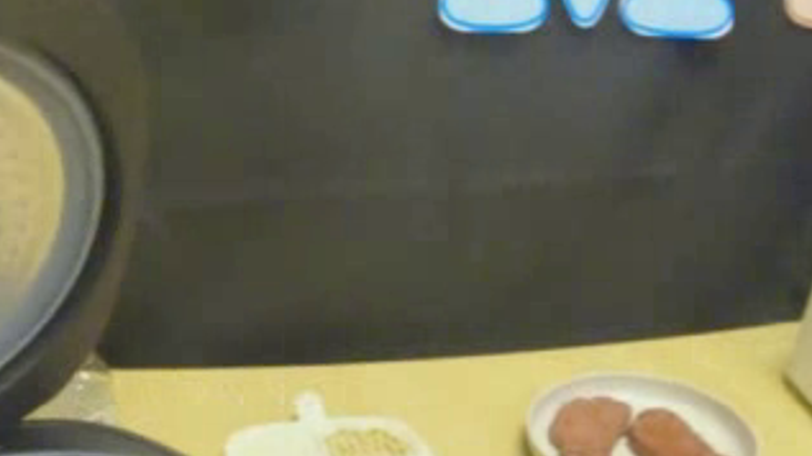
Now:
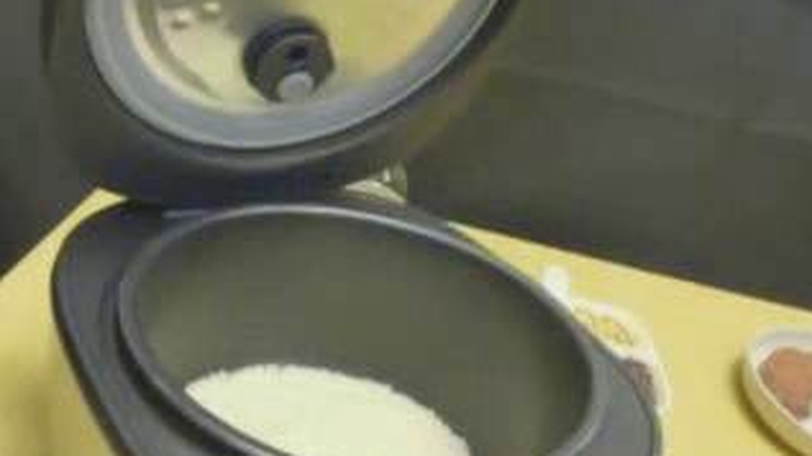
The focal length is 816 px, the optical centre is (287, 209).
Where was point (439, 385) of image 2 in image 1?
out of view
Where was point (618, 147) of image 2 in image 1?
[337, 246]
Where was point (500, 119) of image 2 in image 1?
[208, 255]
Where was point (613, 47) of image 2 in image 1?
[299, 150]
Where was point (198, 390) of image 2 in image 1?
out of view
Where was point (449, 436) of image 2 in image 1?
out of view
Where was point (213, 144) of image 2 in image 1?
out of view
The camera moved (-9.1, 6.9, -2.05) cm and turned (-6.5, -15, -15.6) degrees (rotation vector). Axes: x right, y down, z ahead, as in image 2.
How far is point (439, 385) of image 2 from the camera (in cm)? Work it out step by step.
In image 1: out of view, so can't triangulate
Depth by eye ≈ 46.1 cm
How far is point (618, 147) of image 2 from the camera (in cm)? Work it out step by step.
In image 1: (337, 246)
Lens distortion: too large to triangulate
Depth by eye ≈ 83.4 cm
